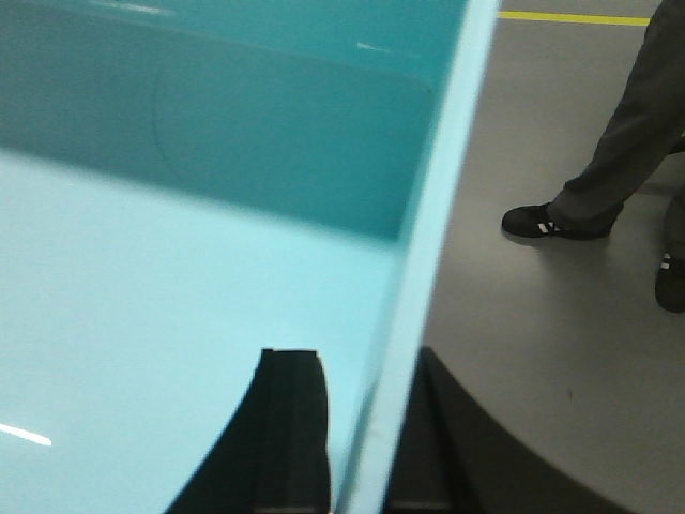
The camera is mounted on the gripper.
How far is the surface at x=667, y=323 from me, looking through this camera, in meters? About 1.361 m.
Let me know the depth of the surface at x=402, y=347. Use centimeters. About 10.3 cm.
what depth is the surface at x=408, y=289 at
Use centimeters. About 11.6 cm.
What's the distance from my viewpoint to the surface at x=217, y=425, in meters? About 0.228 m.
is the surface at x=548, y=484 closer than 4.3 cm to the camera No.
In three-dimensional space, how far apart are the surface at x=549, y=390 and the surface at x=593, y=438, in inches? About 5.3 in.
